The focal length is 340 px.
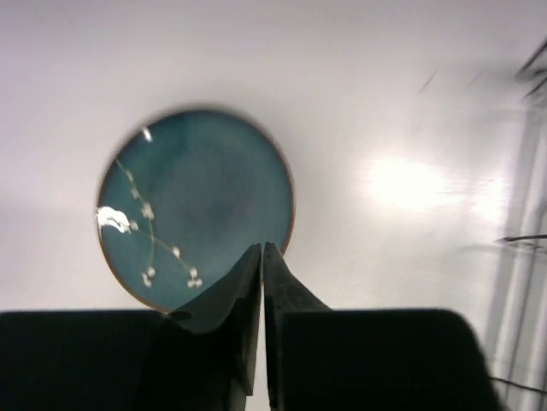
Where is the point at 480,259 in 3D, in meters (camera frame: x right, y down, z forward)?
(0.190, 0.048, 0.309)

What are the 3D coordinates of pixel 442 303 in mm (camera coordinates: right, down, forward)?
(155, 88, 311)

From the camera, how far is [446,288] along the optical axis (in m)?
0.312

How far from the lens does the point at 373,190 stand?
0.336 m

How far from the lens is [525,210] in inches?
12.09

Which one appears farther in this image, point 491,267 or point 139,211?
point 139,211

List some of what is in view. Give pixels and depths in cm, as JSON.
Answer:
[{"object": "dark teal plate", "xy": [195, 205], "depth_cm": 35.4}]

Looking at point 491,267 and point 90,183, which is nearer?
point 491,267

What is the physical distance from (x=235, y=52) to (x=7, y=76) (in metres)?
0.321

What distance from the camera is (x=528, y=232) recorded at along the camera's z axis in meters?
0.304

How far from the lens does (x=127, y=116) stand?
40.2cm

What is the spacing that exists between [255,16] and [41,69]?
29.2cm

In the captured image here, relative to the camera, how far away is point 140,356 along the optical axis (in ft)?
0.103

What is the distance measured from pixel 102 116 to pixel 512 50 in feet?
1.486

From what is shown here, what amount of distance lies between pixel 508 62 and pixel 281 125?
0.754 feet

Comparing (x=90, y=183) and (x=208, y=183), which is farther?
(x=90, y=183)

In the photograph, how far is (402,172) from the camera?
333 millimetres

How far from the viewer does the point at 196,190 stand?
1.170ft
